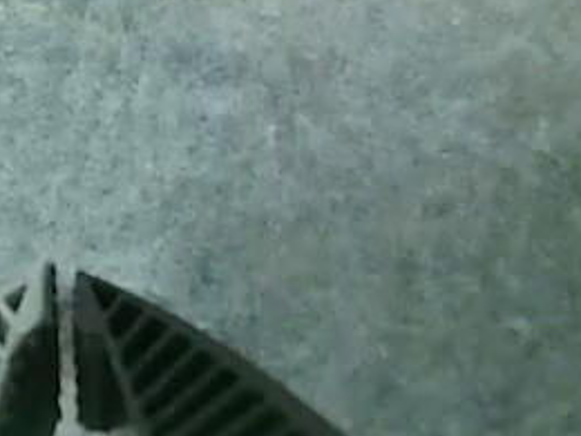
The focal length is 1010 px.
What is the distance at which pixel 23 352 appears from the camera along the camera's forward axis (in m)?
0.11

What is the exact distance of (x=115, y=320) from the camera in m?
0.12

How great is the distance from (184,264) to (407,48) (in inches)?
2.17

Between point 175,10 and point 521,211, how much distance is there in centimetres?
7.0

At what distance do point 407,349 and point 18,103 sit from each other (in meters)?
0.08

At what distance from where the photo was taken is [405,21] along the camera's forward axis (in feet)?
0.60

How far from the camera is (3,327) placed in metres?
0.12

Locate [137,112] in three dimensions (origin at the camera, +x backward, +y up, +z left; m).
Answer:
(-0.177, 0.019, 0.027)

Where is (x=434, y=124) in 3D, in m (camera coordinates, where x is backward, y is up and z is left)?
(-0.182, 0.017, -0.025)

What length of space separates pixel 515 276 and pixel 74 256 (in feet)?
0.25

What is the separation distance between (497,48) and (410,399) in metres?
0.06

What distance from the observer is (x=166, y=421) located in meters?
0.10

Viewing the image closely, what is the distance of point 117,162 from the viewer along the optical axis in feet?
0.58

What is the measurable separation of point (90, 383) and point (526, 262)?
90 mm

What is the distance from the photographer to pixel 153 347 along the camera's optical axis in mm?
116

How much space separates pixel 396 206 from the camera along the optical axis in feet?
0.59

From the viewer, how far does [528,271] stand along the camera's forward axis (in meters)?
0.18

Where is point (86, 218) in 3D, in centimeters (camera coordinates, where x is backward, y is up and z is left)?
(-17.5, 0.0, 3.6)
